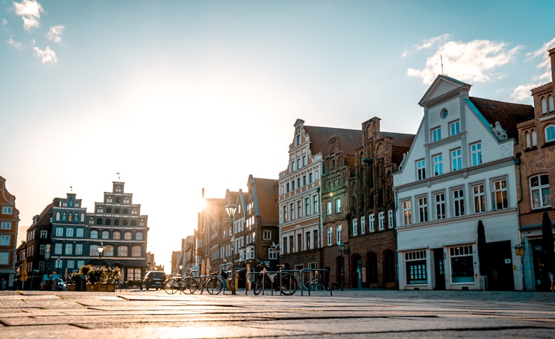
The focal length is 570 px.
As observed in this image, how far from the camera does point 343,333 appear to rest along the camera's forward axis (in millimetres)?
3454

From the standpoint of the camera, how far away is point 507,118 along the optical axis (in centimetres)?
3438

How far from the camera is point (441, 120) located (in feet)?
116

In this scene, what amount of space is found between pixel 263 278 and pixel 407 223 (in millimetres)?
15247

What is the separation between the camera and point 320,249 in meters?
50.0

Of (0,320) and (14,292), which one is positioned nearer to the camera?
(0,320)

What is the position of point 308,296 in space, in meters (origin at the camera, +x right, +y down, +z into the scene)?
(1.14, 4.71, 21.21)

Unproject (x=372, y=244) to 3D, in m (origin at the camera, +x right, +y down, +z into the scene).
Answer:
(6.87, 5.46, 41.33)

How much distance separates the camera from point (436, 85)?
35900mm

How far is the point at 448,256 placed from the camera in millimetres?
33701

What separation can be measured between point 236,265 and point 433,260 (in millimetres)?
38549

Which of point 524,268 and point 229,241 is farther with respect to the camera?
point 229,241

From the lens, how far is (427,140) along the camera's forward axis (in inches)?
1433

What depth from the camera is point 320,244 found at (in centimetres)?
5029

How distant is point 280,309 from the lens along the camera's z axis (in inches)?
293

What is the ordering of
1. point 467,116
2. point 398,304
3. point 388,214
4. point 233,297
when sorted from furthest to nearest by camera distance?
point 388,214, point 467,116, point 233,297, point 398,304

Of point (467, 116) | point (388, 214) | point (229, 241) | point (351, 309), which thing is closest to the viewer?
point (351, 309)

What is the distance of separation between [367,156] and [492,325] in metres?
39.1

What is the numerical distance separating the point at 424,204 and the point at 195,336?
3474 centimetres

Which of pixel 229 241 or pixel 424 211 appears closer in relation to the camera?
pixel 424 211

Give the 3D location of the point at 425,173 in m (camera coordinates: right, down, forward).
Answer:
(9.49, 0.29, 36.54)

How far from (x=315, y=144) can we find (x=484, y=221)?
25102mm

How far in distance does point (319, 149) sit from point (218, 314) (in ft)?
159
